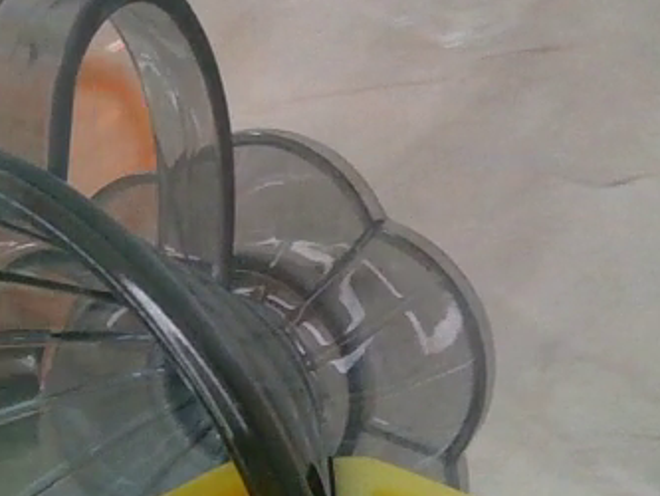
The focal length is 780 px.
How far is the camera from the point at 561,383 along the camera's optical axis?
26.8 centimetres

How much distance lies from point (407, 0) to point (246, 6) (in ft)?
0.241

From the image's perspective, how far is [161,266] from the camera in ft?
0.240

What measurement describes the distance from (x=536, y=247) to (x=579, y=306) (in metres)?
0.025

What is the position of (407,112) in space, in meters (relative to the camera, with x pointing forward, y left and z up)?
(0.297, -0.029, 0.052)

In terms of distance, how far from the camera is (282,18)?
1.059 feet

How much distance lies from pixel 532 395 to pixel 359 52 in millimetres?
145

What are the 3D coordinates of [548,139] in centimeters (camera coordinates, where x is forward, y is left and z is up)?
(27.4, -7.7, 3.8)

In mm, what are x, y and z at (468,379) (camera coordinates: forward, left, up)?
(279, -49, -46)

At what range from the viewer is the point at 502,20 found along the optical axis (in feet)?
0.929

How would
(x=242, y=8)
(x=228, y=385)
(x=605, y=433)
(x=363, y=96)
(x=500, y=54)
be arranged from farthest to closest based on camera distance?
(x=242, y=8), (x=363, y=96), (x=500, y=54), (x=605, y=433), (x=228, y=385)

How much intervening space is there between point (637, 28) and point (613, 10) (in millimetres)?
10

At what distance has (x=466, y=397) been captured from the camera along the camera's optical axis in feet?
0.911

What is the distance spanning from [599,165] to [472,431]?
0.102 metres

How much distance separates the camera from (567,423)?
0.266 metres

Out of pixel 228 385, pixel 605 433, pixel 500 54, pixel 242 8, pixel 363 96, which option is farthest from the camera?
pixel 242 8

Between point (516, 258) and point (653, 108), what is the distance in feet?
0.223

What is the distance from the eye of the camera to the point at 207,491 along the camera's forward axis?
0.080m

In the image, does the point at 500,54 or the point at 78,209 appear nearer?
the point at 78,209

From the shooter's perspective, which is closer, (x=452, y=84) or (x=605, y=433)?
(x=605, y=433)

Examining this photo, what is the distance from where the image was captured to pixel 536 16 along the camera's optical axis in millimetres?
278

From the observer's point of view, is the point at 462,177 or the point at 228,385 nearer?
the point at 228,385

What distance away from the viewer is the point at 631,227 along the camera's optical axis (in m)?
0.262
